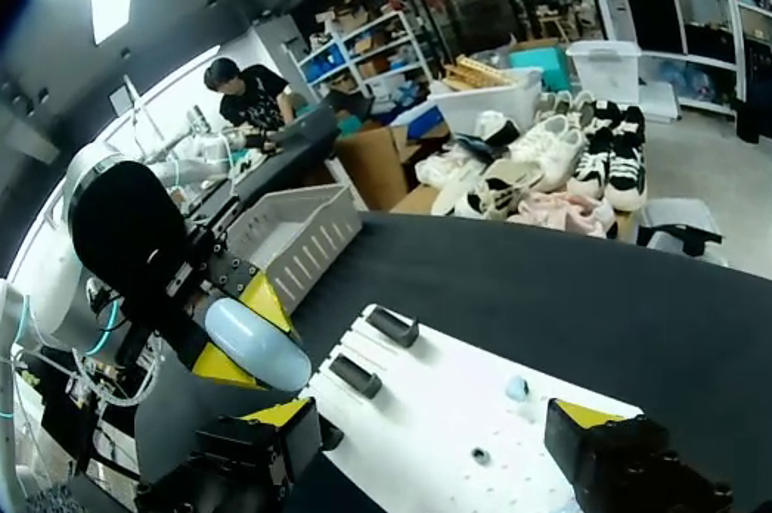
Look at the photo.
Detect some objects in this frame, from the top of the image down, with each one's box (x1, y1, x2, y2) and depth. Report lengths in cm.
- white plastic bin: [567, 40, 641, 105]; 82.7 cm
- white plastic bin: [428, 68, 542, 136]; 102.7 cm
- cardboard box: [335, 127, 407, 211]; 148.3 cm
- black and white sneaker: [567, 128, 613, 199]; 67.2 cm
- white sneaker: [533, 128, 586, 192]; 75.1 cm
- black and white sneaker: [604, 133, 647, 212]; 60.2 cm
- white sneaker: [455, 159, 542, 221]; 70.9 cm
- gray plastic crate: [227, 184, 362, 313]; 38.9 cm
- pink cloth: [508, 192, 614, 237]; 56.4 cm
- black plastic clip: [366, 307, 419, 348]; 28.0 cm
- black plastic clip: [331, 354, 382, 399]; 25.1 cm

